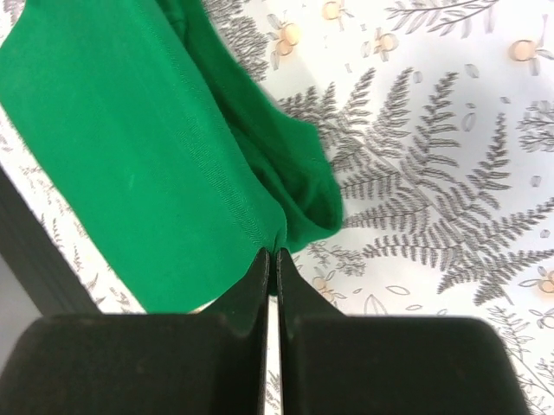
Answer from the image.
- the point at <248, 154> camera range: 201 mm
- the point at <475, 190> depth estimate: 166 mm
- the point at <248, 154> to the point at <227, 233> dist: 55 mm
